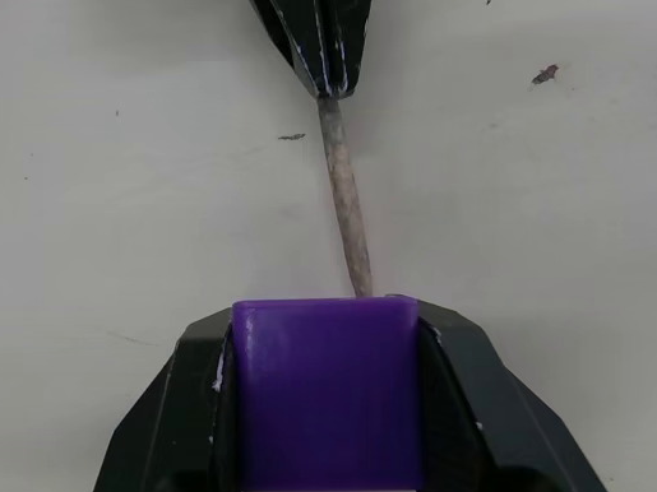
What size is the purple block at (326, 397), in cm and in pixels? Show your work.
Real span: about 2.9 cm
Opposite edges: (324, 300), (329, 490)
Span in pixels = sqrt((329 - 324)^2 + (490 - 300)^2) = 190 px
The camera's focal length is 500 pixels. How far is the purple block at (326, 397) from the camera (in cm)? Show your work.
Depth = focal length * real span / span in pixels = 500 * 2.9 / 190 = 7.6 cm
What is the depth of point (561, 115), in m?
0.114
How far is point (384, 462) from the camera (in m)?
0.075
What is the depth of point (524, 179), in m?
0.110
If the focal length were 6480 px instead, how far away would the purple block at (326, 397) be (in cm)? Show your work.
Depth = focal length * real span / span in pixels = 6480 * 2.9 / 190 = 98.9 cm
